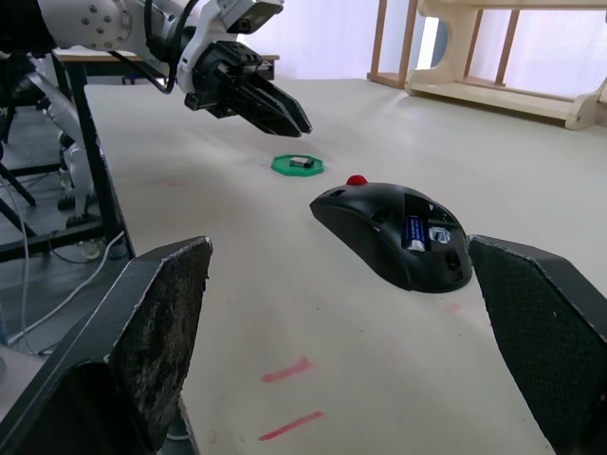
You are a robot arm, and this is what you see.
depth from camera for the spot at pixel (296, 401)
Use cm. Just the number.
13.1

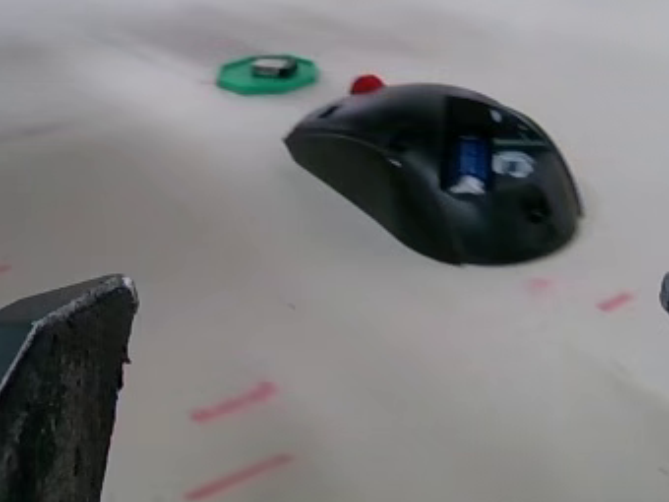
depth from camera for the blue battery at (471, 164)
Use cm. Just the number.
22.2

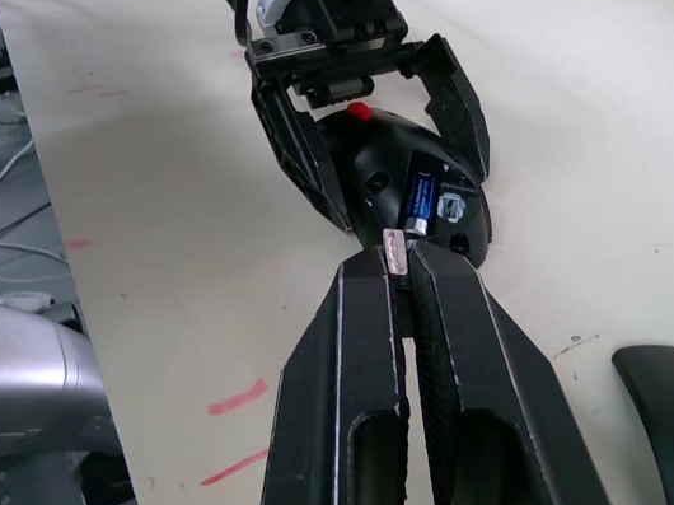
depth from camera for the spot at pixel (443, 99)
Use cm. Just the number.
25.0

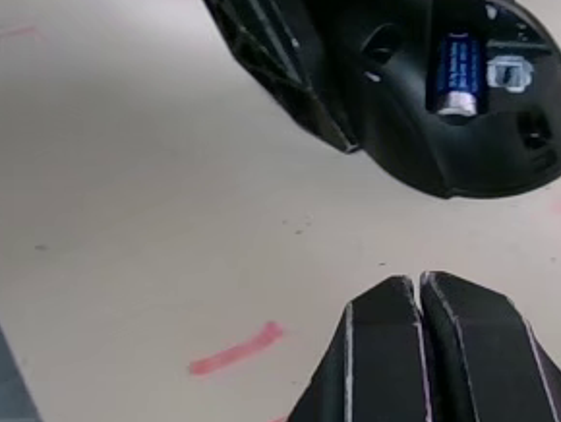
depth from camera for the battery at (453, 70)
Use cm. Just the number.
19.5

